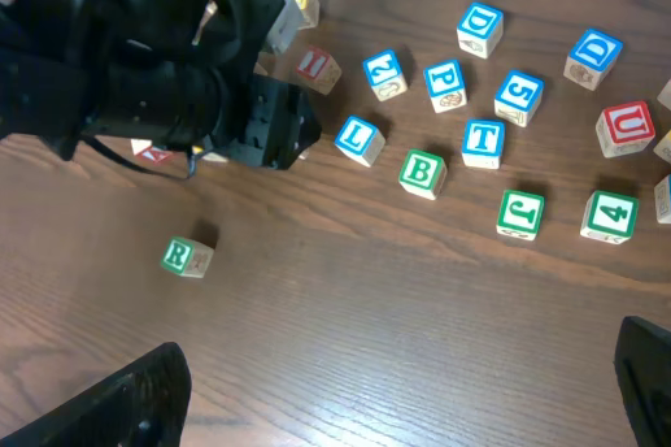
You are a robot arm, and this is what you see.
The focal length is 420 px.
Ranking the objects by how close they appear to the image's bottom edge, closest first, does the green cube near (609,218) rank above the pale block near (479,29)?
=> yes
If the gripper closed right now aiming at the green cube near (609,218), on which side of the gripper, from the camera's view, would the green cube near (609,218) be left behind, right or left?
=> right
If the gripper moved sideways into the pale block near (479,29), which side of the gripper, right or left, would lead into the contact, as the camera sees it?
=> right
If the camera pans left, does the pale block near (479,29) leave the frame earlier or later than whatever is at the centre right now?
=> earlier
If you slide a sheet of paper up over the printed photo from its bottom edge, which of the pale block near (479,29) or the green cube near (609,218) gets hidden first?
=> the green cube
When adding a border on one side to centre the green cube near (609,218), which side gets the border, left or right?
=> right
